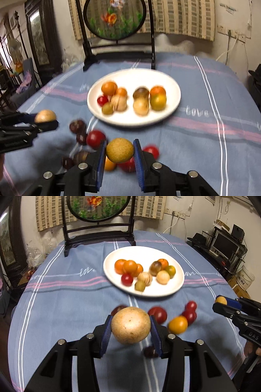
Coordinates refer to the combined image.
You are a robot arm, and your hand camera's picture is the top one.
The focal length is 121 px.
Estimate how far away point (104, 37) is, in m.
0.50
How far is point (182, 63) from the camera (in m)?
0.47
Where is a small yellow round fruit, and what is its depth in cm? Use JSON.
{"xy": [119, 150], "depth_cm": 10.3}
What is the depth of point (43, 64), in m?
1.45
